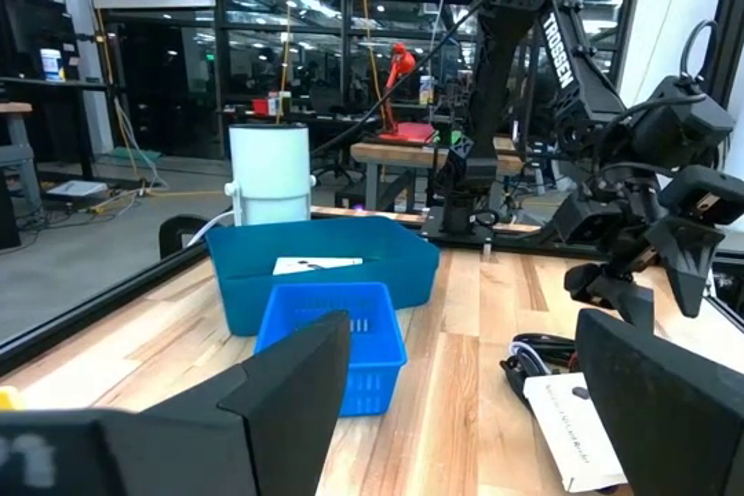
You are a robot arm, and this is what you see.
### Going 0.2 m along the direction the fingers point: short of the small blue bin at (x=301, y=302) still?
yes

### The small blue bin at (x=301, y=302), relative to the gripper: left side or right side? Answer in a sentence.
With the gripper as reference, the small blue bin at (x=301, y=302) sits to the left.

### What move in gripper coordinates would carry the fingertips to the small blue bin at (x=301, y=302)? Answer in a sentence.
The fingertips will meet the small blue bin at (x=301, y=302) after a gripper-frame move of 0.140 m to the left, 0.147 m down and 0.312 m forward.

